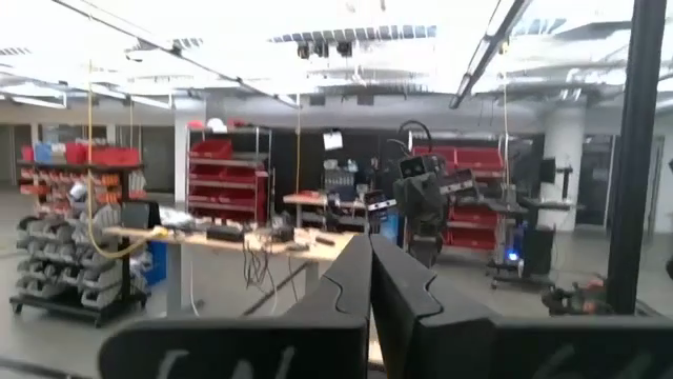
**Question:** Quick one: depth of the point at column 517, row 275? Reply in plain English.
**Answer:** Measured from the camera, the point at column 517, row 275 is 4256 millimeters away.

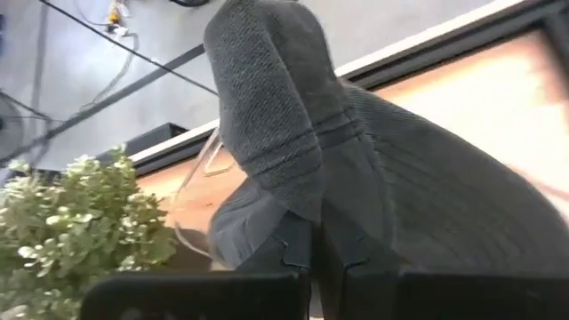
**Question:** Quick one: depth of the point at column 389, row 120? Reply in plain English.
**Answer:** Measured from the camera, the point at column 389, row 120 is 113 millimeters away.

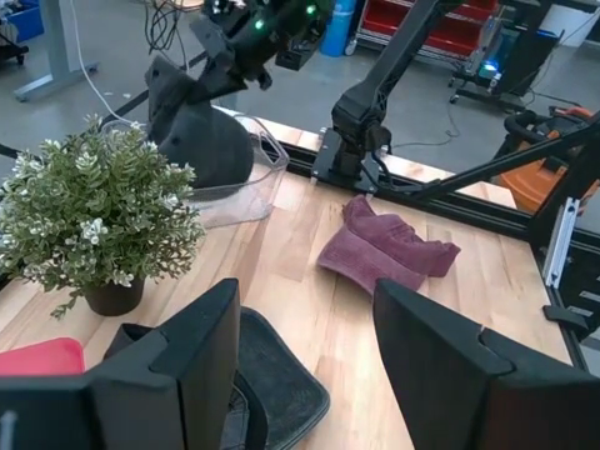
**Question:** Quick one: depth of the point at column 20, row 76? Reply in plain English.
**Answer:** Measured from the camera, the point at column 20, row 76 is 2734 millimeters away.

